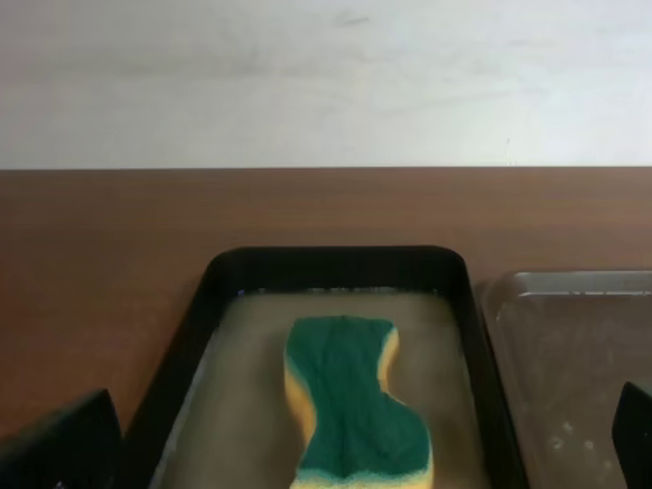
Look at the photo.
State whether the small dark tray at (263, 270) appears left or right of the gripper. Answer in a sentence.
To line up with the small dark tray at (263, 270), the gripper must shift left.
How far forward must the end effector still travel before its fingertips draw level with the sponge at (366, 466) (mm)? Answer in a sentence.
The along-axis distance from the fingertips to the sponge at (366, 466) works out to 93 mm.
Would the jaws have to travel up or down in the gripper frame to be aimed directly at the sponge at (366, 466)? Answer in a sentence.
For pointing at the sponge at (366, 466), the required vertical shift in the gripper's own frame is down.
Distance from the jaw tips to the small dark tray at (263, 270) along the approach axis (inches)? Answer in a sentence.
The small dark tray at (263, 270) lies ahead of the gripper tips, along the gripper axis, by 10.7 in.
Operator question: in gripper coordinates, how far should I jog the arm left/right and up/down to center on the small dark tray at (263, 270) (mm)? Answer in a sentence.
Aligning the claw with the small dark tray at (263, 270) in the end effector's frame takes 84 mm to the left and 127 mm down.
